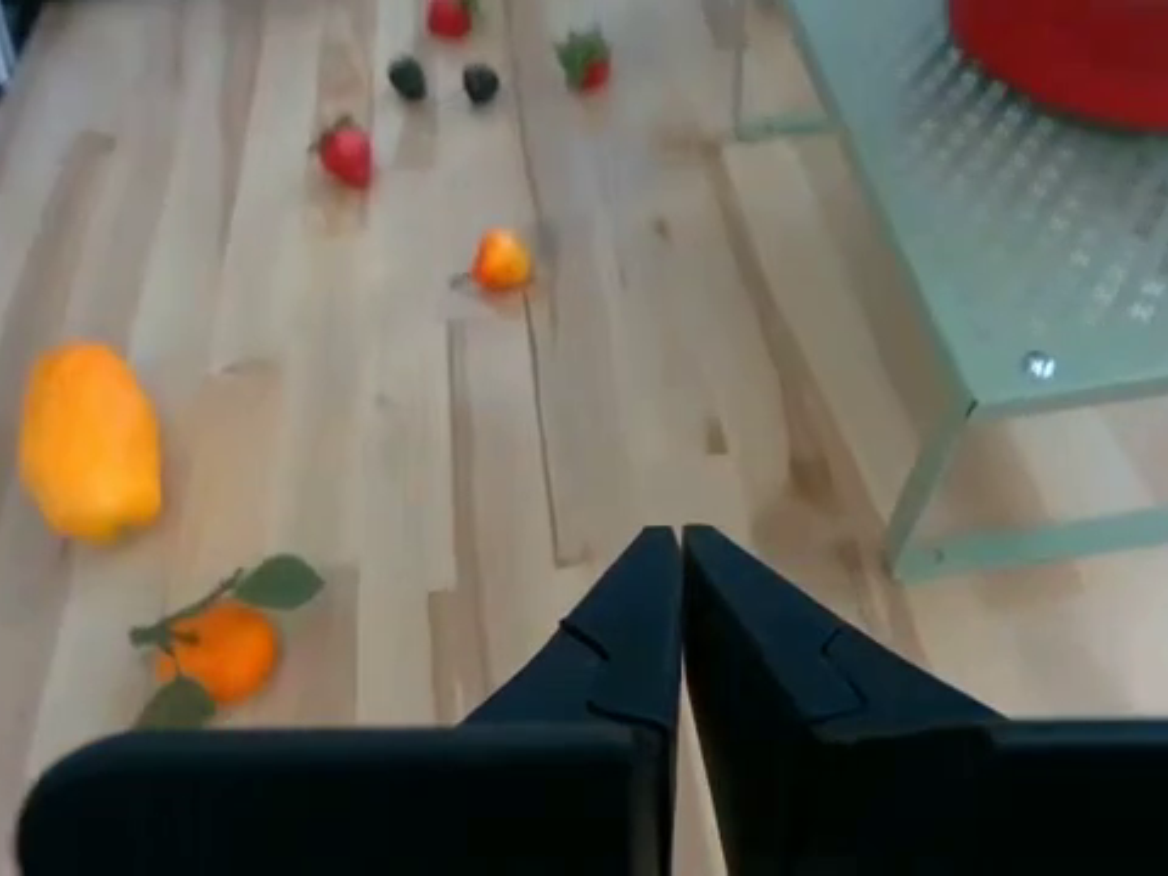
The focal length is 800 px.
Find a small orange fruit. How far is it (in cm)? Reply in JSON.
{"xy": [225, 641], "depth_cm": 31.2}
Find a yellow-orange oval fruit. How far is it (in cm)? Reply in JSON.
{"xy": [91, 458], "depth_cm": 34.6}
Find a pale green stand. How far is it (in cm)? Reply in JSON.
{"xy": [1144, 266], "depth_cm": 24.7}
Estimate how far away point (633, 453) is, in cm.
37.8
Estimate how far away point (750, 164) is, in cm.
48.3
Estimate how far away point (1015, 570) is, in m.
0.34
